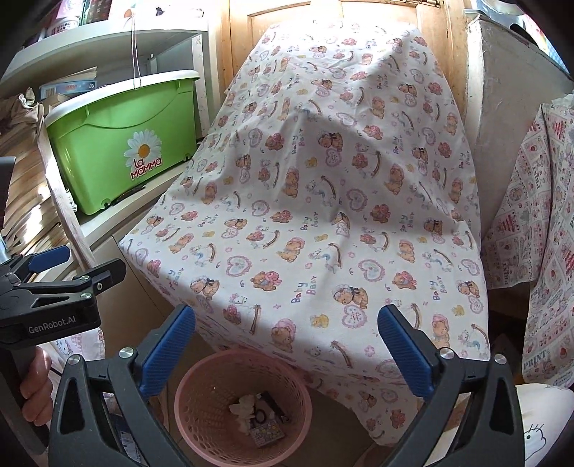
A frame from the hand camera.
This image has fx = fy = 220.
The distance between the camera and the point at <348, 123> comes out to 0.283 metres.
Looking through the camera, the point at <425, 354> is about 0.064 metres away.
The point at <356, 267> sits 0.257 metres from the camera.
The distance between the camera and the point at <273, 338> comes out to 0.199 metres.
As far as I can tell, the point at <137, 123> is 0.373 metres from the camera.
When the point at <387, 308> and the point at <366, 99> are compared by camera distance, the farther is the point at <366, 99>.
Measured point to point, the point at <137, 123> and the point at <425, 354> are 0.599 metres apart.
